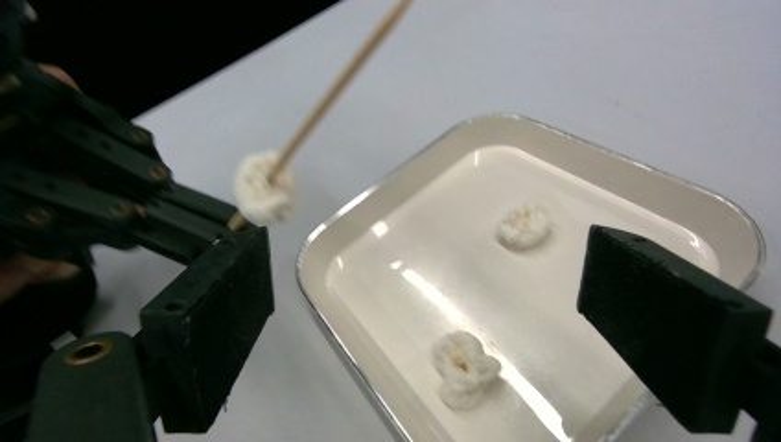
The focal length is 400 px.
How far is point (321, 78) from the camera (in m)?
0.37
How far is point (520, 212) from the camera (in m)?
0.19
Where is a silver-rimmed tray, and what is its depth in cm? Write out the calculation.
Position in the image: (645, 174)
Opposite edges: (373, 399), (675, 179)
Apparent span = √((675 − 373)² + (399 − 179)²) = 374 px
Physical span ≈ 15.1 cm
Distance from the camera = focal length × physical span ÷ apparent span = 400 × 15.1 ÷ 374 = 16.1 cm
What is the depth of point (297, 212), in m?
0.25
